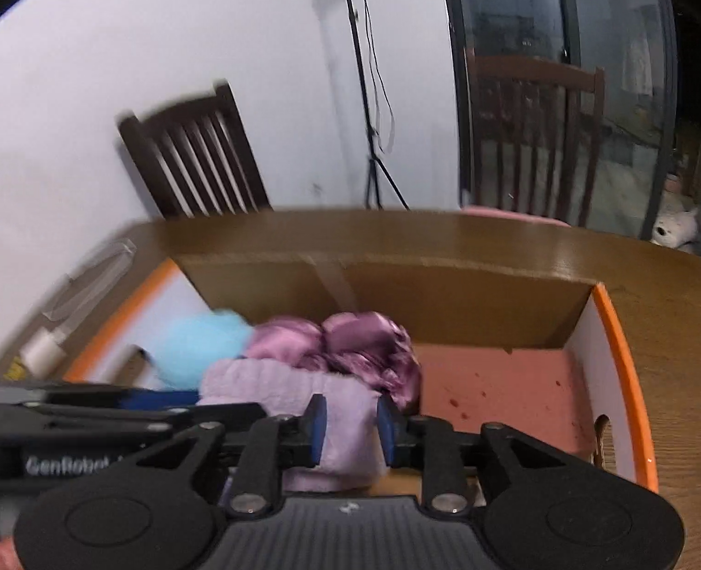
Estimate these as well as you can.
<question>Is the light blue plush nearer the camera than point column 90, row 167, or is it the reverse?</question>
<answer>light blue plush</answer>
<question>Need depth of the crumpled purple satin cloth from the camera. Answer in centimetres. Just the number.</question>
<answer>20.0</answer>
